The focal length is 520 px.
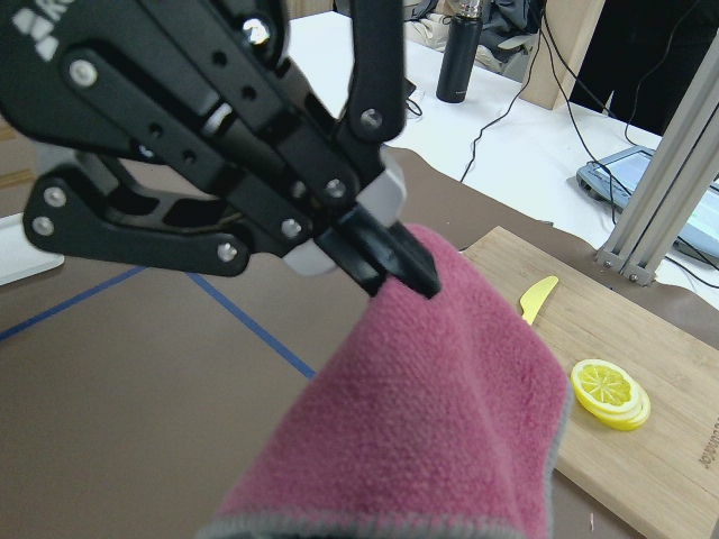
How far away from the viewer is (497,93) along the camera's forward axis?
4.330 ft

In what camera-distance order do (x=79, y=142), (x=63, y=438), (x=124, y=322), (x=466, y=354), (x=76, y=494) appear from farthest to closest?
(x=124, y=322)
(x=63, y=438)
(x=76, y=494)
(x=466, y=354)
(x=79, y=142)

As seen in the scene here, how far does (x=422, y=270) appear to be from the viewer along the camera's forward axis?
16.7 cm

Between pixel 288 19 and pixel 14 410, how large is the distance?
448 mm

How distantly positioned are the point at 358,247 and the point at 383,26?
0.064 metres

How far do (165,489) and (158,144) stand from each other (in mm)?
348

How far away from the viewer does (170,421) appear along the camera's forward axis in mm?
443

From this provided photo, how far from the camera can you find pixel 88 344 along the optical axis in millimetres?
495

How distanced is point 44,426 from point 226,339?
0.166 meters

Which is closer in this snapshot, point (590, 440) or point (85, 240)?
point (85, 240)

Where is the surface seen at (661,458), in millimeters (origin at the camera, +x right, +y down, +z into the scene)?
(256, 163, 442)

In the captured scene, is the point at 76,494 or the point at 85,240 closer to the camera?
the point at 85,240

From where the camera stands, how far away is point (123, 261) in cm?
15.8

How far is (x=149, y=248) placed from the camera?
157 mm

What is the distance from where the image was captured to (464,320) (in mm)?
179

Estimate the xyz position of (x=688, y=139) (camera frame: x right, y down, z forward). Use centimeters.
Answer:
(32.9, -12.9, 52.1)

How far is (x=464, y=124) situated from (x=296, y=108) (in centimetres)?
110.5

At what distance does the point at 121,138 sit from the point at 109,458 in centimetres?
36.1

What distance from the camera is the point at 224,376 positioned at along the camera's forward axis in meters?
0.482

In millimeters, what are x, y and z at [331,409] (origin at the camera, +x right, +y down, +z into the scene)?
(-8, 40, 147)

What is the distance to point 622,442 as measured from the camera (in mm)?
449

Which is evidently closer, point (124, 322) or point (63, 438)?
point (63, 438)

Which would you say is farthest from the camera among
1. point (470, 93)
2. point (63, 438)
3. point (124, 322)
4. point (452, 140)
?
point (470, 93)
